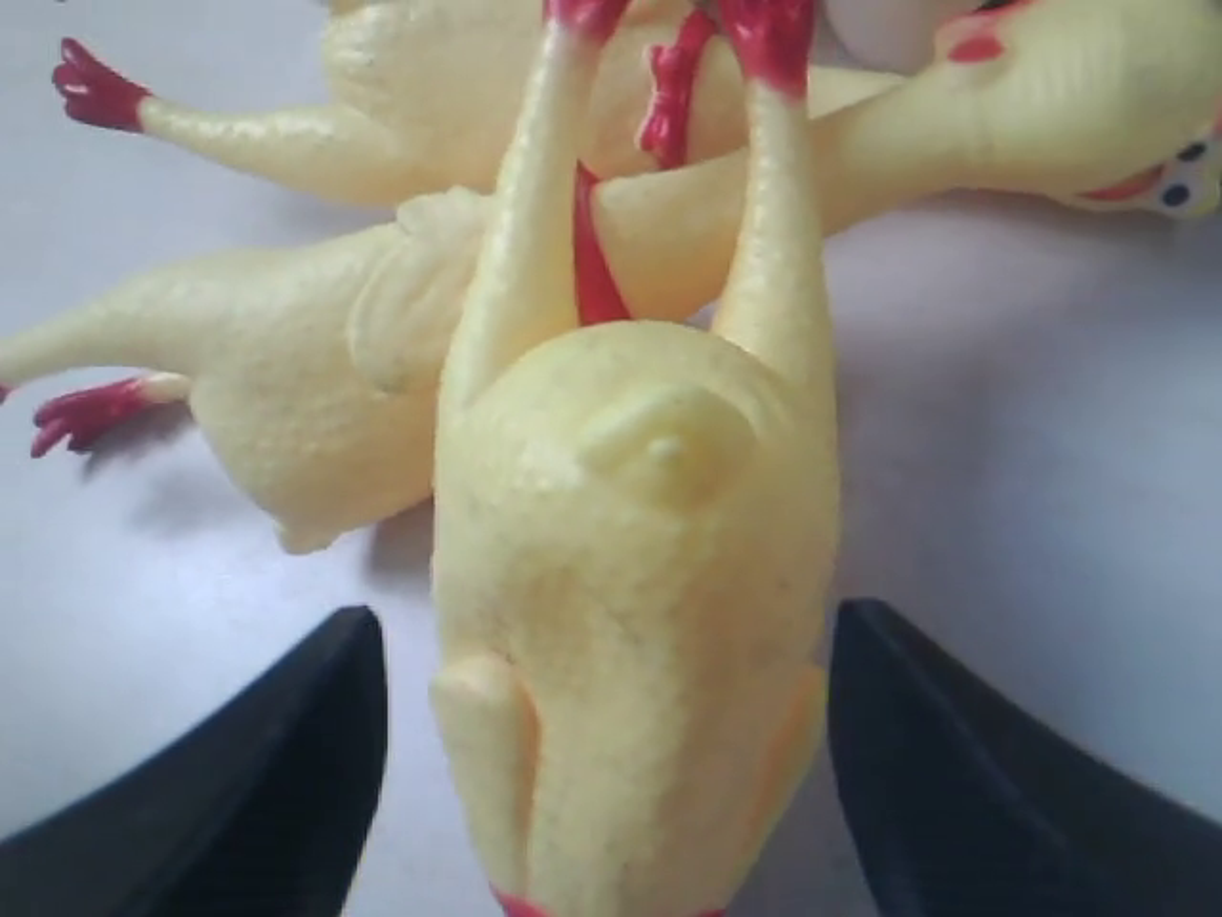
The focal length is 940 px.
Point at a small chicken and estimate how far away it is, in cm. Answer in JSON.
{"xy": [638, 476], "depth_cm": 14.8}
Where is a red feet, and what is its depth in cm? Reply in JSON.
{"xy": [100, 96], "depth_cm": 31.8}
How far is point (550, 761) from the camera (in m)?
0.18
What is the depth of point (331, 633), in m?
0.11
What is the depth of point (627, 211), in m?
0.22
